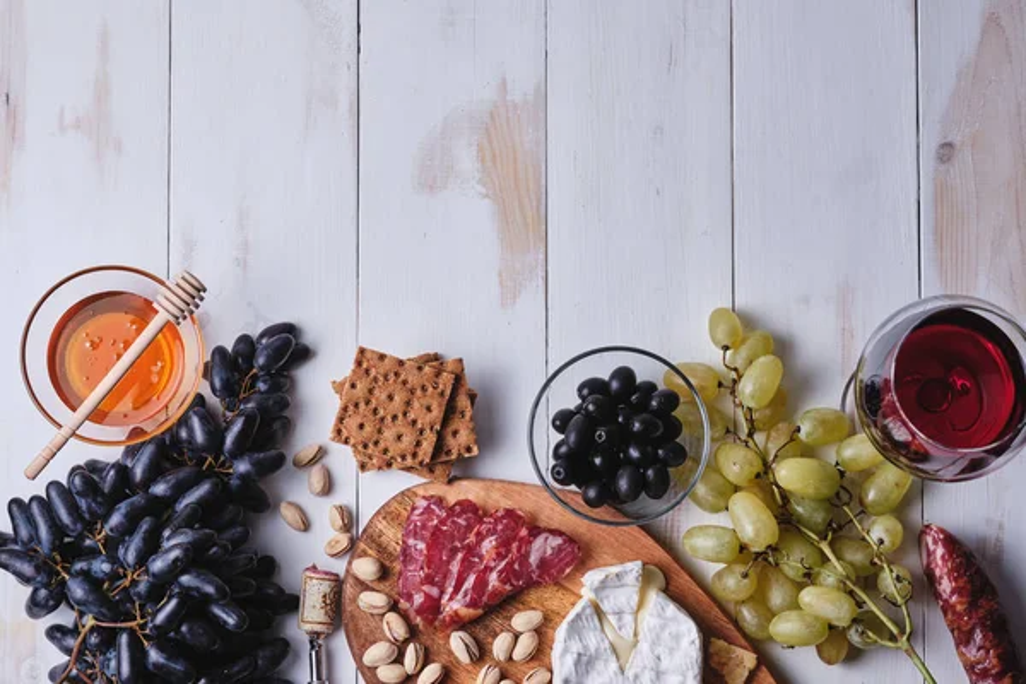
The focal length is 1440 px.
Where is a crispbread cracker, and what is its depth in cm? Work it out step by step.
Position in the image: (392, 411)
Edge pixels: (377, 469), (404, 361)
Apparent span = sqrt((404 - 377)^2 + (469 - 361)^2) = 111 px
Actual span ≈ 6.8 cm
Depth = focal length * actual span / apparent span = 1440 * 6.8 / 111 = 88.2 cm
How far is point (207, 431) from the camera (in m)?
0.876
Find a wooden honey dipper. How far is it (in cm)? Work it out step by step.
Position in the image: (168, 312)
Edge pixels: (28, 477), (197, 279)
Apparent span = sqrt((197 - 28)^2 + (477 - 279)^2) = 260 px
Actual span ≈ 15.8 cm
Depth = focal length * actual span / apparent span = 1440 * 15.8 / 260 = 87.5 cm
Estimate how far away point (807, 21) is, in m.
0.901
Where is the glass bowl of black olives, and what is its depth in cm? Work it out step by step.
Position in the image: (618, 436)
Edge pixels: (541, 389), (695, 483)
Apparent span = sqrt((695 - 541)^2 + (483 - 389)^2) = 180 px
Actual span ≈ 10.6 cm
Depth = focal length * actual span / apparent span = 1440 * 10.6 / 180 = 84.8 cm
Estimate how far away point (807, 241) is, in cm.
89.9
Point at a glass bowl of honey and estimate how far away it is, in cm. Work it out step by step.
Position in the image: (98, 346)
Edge pixels: (40, 300), (182, 412)
Apparent span = sqrt((182 - 40)^2 + (412 - 300)^2) = 181 px
Actual span ≈ 11.2 cm
Depth = focal length * actual span / apparent span = 1440 * 11.2 / 181 = 89.1 cm
